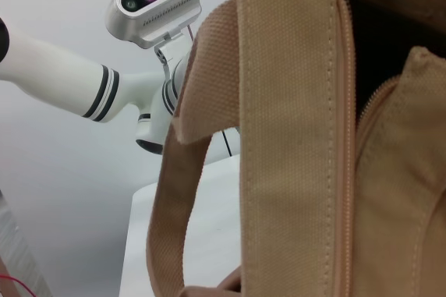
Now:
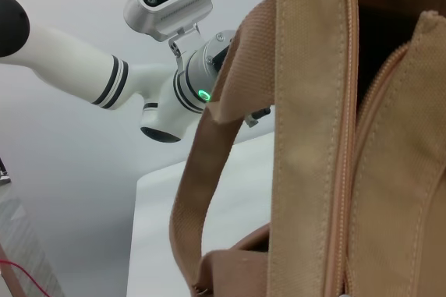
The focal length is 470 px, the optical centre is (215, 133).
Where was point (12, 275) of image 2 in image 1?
[13, 290]
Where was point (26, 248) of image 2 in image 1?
[30, 258]
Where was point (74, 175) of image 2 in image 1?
[68, 190]
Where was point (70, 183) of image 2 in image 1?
[64, 198]
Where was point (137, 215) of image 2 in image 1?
[131, 231]
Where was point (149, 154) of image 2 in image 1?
[144, 167]
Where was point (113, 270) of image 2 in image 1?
[110, 286]
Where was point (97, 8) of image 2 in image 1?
[88, 18]
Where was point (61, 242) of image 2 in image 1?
[56, 258]
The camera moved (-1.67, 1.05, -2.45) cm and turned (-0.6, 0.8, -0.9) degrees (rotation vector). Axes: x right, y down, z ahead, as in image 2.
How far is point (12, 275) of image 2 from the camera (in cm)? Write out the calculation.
In image 1: (13, 290)
Lens distortion: small
Corrected for the turn = (13, 290) rotated by (0.6, -0.8, 0.9) degrees = (3, 282)
Parallax in x = 3 - 12 = -9 px, too small to triangulate
Depth ≈ 135.7 cm
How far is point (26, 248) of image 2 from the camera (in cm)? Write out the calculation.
In image 1: (30, 258)
Lens distortion: small
Corrected for the turn = (30, 258) rotated by (0.6, -0.8, 0.9) degrees = (21, 250)
Parallax in x = 21 - 26 = -5 px, too small to triangulate
Depth ≈ 273.6 cm
